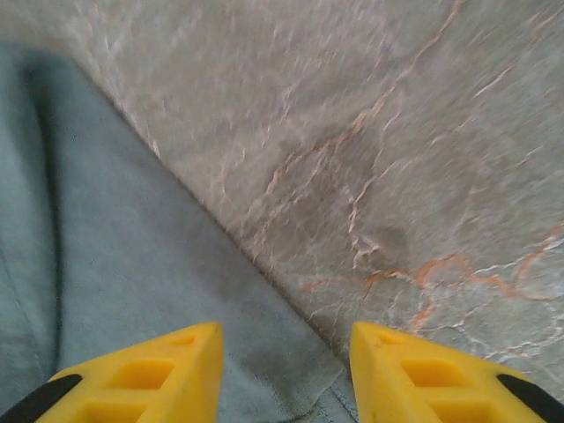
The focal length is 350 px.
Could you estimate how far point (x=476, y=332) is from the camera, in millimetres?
That's 107 mm.
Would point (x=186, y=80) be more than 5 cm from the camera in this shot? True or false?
True
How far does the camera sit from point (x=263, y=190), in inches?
Its depth is about 4.3 in.
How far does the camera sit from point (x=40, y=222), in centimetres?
Depth: 11.9 cm.
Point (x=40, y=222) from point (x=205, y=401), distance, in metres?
It comes to 0.089 m.
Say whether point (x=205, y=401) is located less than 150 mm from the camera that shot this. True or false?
True
